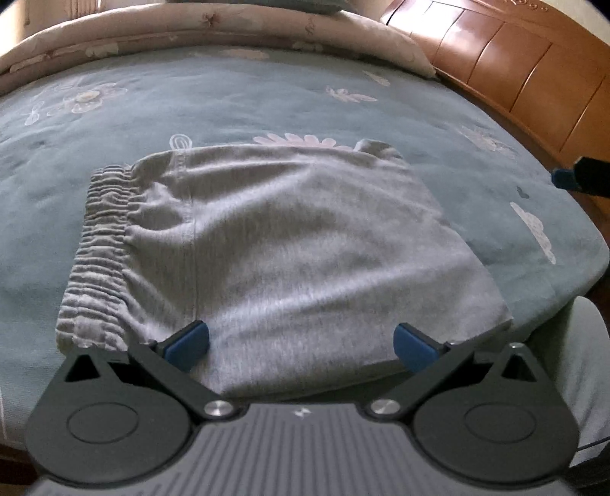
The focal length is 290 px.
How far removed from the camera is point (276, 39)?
29.12 inches

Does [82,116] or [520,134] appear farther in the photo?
[520,134]

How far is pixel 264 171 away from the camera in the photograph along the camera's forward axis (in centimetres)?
22.1

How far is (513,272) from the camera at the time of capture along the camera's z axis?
0.27 meters

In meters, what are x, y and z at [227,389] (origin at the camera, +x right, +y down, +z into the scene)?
(-0.036, 0.063, 0.124)

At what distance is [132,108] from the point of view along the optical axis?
34.4 centimetres

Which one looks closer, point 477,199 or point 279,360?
point 279,360

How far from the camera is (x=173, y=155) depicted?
0.21 meters

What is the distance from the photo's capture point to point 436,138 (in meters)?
0.47

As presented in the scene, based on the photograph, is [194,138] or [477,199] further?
[477,199]

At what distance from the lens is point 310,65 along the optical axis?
25.60 inches

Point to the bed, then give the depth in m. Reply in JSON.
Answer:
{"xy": [267, 99], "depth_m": 0.424}

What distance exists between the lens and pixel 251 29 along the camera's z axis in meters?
0.68

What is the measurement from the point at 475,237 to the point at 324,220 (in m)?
0.21

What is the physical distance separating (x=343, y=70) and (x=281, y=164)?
0.64 meters

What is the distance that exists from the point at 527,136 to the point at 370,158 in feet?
2.75

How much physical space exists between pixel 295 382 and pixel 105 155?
1.037ft

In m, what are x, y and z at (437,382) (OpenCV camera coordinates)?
(0.037, 0.034, 0.067)
